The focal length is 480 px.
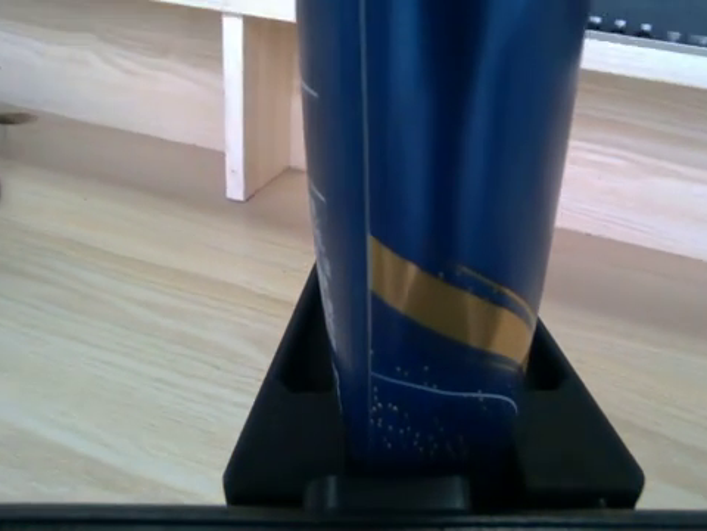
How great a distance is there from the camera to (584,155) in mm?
389

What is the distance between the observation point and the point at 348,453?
0.069 metres

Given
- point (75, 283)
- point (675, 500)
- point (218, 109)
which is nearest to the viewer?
point (675, 500)

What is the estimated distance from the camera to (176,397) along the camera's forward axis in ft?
0.785

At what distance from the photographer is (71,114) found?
56.6cm

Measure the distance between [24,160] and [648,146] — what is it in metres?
0.549

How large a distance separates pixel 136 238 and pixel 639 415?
0.348m

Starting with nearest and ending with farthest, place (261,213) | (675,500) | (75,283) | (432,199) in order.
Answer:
(432,199), (675,500), (75,283), (261,213)

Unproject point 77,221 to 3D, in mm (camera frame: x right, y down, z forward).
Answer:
(-210, -33, 373)

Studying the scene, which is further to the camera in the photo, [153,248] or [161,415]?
[153,248]

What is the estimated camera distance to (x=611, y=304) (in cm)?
34.3

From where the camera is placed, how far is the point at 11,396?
0.232 metres

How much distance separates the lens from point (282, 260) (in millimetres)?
352

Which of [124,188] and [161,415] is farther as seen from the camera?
[124,188]

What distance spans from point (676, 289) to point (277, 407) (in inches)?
15.48

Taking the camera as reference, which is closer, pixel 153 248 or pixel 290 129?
pixel 153 248

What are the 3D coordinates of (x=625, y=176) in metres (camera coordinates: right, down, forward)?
(0.223, -0.073, 0.387)

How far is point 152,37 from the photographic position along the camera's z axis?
480 mm

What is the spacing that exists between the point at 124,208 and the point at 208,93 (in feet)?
0.530

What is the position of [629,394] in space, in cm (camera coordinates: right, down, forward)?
(15.9, 7.4, 27.0)

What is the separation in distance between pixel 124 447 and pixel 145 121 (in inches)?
16.57

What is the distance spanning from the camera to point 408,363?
59 mm

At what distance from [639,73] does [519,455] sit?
0.310m
